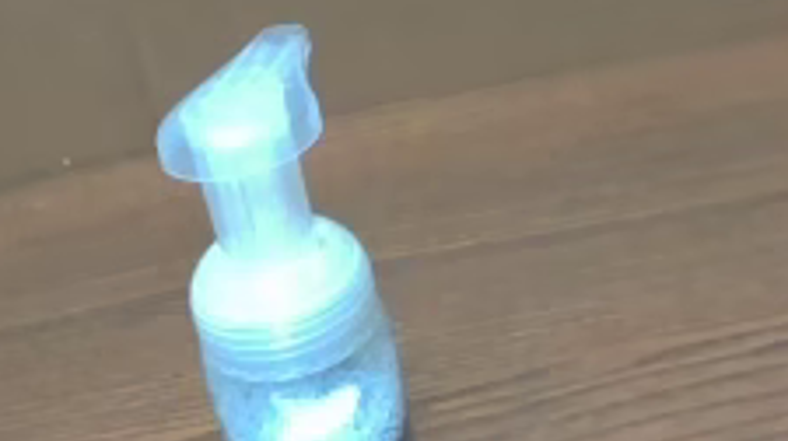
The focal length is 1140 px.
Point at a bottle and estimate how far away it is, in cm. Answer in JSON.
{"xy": [292, 320], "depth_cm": 23.8}
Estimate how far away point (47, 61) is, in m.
0.613
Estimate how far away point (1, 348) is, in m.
0.495
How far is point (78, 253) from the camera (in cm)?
56.1
